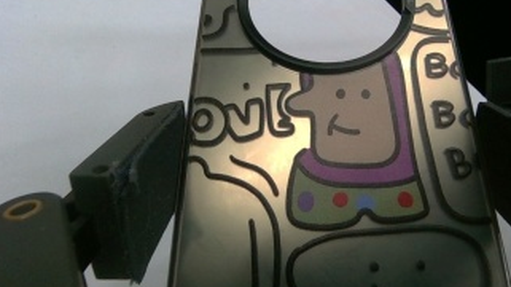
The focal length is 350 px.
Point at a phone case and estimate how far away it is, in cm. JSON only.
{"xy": [336, 212], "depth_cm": 7.4}
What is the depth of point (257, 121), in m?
0.083
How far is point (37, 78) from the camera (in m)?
0.168
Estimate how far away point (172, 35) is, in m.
0.234
